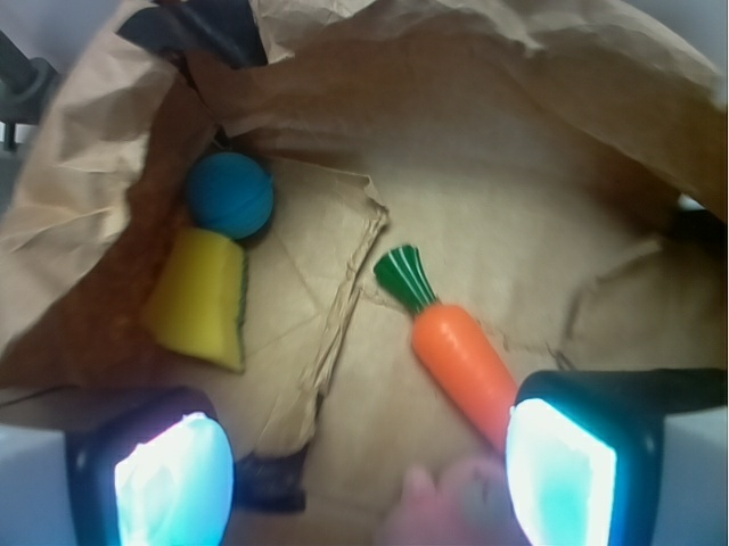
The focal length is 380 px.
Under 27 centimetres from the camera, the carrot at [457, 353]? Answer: Yes
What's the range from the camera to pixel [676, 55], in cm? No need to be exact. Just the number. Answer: 10
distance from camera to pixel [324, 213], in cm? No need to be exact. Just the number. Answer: 20
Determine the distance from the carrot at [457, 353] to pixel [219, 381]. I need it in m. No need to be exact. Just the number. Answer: 0.11
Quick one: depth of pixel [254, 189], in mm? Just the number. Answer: 176
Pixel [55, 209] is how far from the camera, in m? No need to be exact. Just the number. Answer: 0.10
